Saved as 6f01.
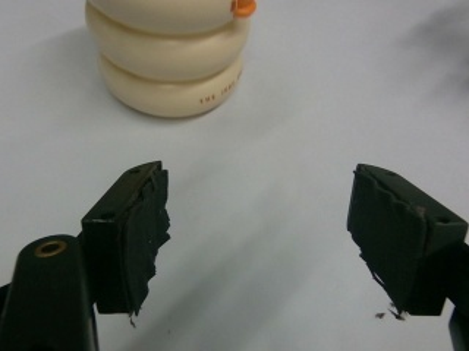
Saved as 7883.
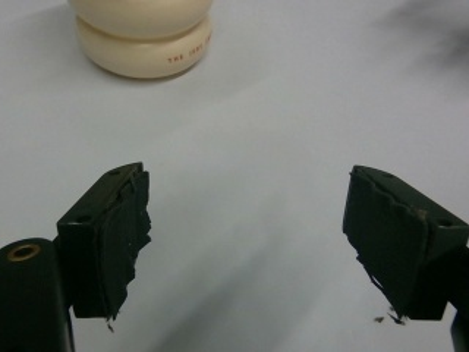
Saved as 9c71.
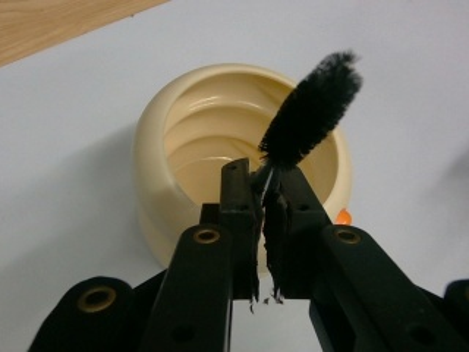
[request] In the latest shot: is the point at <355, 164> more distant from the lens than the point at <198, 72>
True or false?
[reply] True.
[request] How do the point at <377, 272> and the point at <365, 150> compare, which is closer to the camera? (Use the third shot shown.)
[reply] The point at <377, 272>, by the look of it.
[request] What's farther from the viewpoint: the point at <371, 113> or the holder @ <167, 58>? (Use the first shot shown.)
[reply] Probably the point at <371, 113>.
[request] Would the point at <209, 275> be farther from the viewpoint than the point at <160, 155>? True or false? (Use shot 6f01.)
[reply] False.
